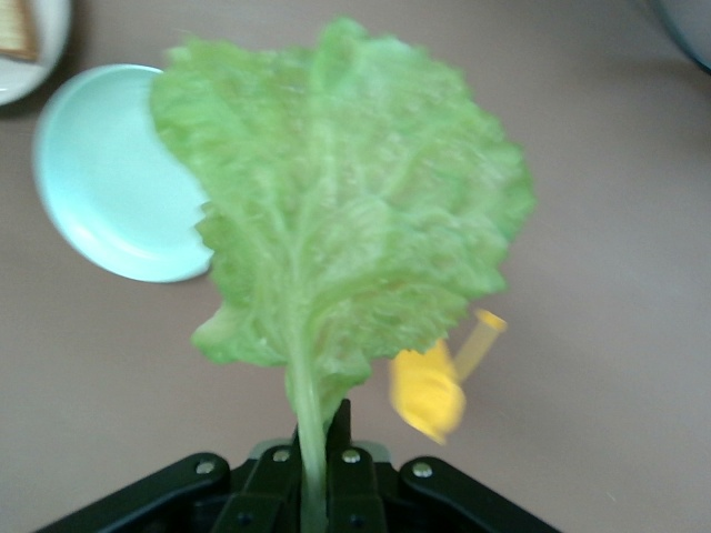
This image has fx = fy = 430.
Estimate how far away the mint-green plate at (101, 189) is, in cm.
38.5
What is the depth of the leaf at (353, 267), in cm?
20.9
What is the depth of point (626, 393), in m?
0.46
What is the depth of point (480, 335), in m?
0.45
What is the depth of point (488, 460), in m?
0.49
